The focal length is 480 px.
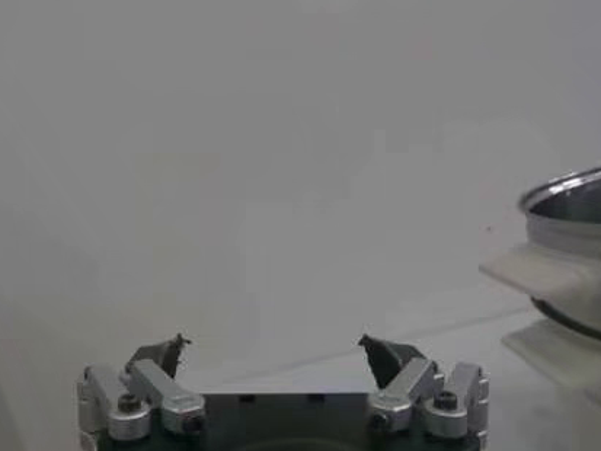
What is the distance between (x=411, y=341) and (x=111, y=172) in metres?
0.490

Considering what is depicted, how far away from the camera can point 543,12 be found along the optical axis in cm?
68.8

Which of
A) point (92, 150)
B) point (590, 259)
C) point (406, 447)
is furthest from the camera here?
point (92, 150)

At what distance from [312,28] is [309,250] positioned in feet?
0.974

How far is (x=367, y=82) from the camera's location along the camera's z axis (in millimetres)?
659

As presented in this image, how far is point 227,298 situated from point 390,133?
1.059ft

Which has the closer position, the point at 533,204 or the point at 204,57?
the point at 533,204

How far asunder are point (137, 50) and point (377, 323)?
0.505m

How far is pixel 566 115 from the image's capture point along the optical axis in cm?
72.0

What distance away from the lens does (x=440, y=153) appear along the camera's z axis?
0.695 m

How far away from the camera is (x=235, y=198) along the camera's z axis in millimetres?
652

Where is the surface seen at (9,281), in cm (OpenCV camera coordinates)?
(-40.0, 7.7, 61.4)

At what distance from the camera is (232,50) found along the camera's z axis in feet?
2.034

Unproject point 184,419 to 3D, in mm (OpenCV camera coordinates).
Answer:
(-36, 60, 144)

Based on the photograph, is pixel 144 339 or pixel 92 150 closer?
pixel 92 150

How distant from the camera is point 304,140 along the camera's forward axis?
0.657 meters

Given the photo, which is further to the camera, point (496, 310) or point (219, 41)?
point (496, 310)

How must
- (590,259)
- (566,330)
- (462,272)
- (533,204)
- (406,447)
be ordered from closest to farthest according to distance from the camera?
(406,447) < (590,259) < (566,330) < (533,204) < (462,272)

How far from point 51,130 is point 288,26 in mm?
337

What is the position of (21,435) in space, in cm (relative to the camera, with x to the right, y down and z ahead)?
(-41.0, 30.9, 65.2)

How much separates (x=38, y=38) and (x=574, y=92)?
728 mm

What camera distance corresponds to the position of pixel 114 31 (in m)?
0.590

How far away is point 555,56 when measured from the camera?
702 millimetres
